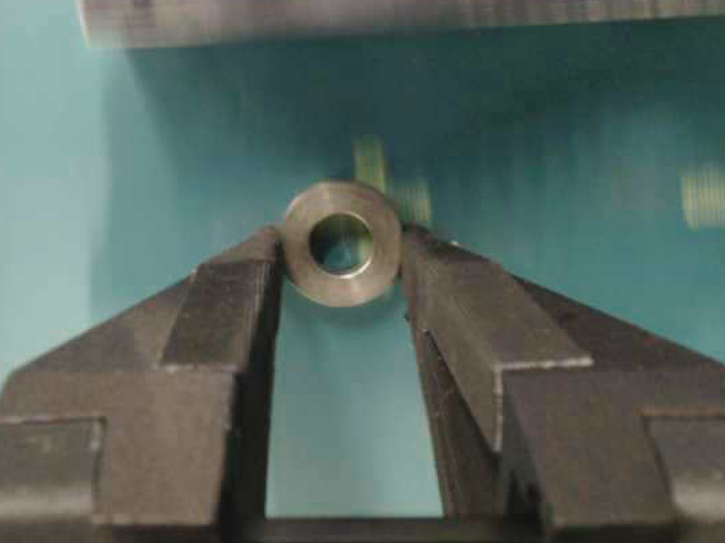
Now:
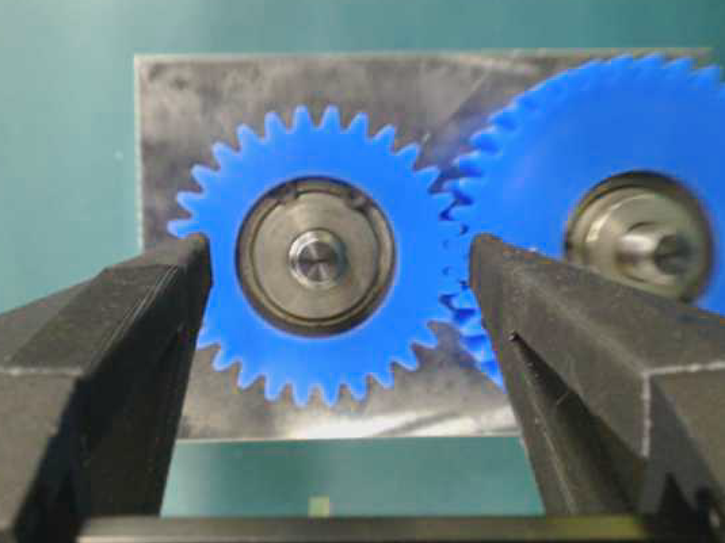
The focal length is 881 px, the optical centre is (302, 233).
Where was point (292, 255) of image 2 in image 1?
moved
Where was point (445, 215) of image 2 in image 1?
moved
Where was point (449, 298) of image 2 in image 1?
moved
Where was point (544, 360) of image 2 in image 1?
on the gripper
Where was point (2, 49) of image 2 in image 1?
out of view
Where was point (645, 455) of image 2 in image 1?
on the gripper
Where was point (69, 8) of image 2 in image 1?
out of view
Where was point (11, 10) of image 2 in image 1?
out of view
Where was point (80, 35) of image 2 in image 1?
out of view
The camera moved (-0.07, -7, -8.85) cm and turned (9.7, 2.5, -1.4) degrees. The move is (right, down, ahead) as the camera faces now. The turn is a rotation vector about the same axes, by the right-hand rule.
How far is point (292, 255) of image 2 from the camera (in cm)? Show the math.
Match in image 1: it moved, so can't triangulate
Depth ≈ 17.9 cm
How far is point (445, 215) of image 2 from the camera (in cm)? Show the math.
Match in image 1: it moved, so can't triangulate
Depth ≈ 19.1 cm
